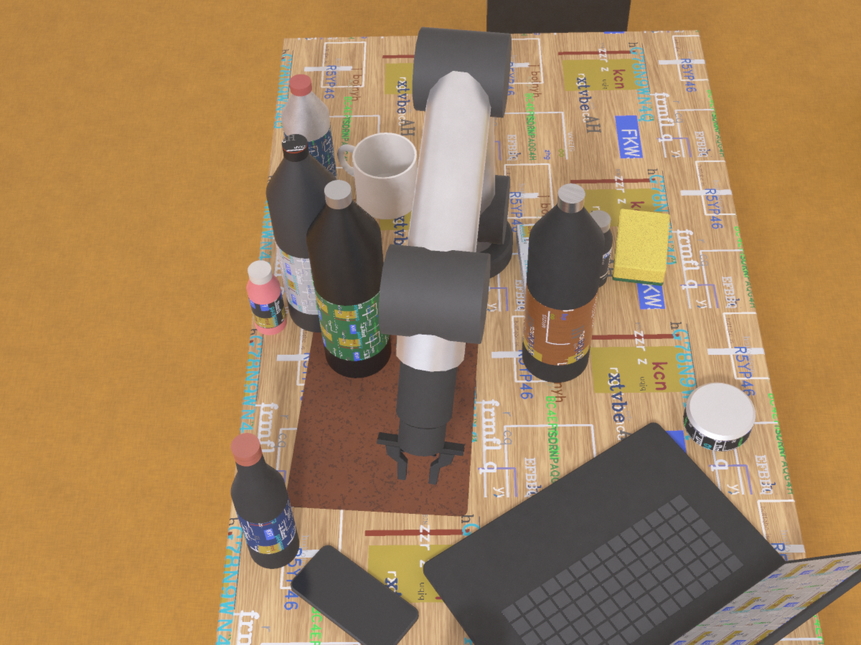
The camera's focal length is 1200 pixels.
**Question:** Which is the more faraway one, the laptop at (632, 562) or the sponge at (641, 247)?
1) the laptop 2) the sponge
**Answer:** 2

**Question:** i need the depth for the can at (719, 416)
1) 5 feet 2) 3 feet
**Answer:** 1

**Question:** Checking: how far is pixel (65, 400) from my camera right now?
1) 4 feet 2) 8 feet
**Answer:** 2

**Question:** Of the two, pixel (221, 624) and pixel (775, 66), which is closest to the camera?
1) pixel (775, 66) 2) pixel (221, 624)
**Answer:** 2

